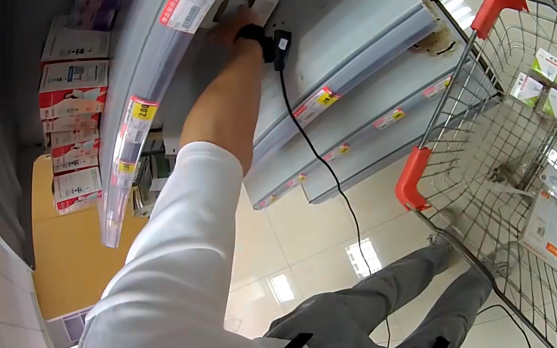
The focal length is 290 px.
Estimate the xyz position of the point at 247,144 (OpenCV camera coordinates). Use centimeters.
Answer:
(-3.4, -3.2, 31.6)

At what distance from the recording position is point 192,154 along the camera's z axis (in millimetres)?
257

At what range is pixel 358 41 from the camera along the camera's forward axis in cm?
40.3

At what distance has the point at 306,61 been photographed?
492mm

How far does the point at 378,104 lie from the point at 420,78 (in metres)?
0.136

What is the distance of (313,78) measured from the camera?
0.477 meters

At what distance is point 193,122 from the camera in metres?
0.297

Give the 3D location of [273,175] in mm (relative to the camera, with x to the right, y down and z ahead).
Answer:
(-18, 4, 1064)

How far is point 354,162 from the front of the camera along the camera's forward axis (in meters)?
1.148

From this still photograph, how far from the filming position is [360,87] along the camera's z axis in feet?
2.361

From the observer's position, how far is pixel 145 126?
1.174 ft

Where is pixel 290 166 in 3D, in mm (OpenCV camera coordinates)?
(42, -26, 1007)

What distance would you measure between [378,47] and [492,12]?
0.179 meters

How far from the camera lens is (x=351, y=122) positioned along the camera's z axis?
785 mm
